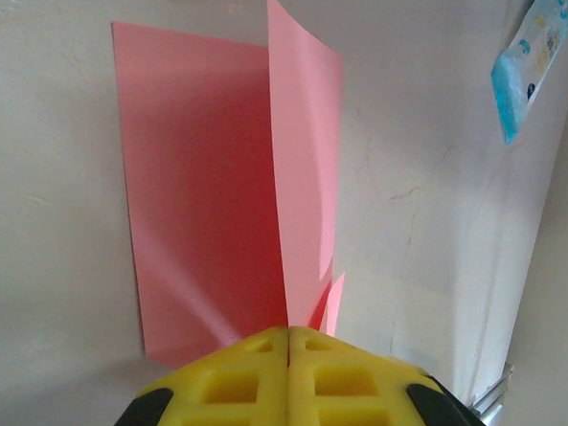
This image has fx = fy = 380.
[request] I need to know which of pixel (327, 290) and pixel (392, 316) is farther from the camera.
[reply] pixel (392, 316)
[request] what is distance of pixel (71, 369) to the camera
[reply] around 4.2 inches
[request] So how far away from us is pixel (312, 6) in this picture?
[reply] around 5.6 inches
[request] How far is pixel (164, 232) from where the picture was taken?
[reply] around 4.6 inches
[request] Distance between pixel (332, 170) and pixel (164, 232) please
[reply] around 3.3 inches
[request] Which is closer to the camera if you compare pixel (530, 423) and pixel (332, 170)?
[reply] pixel (332, 170)
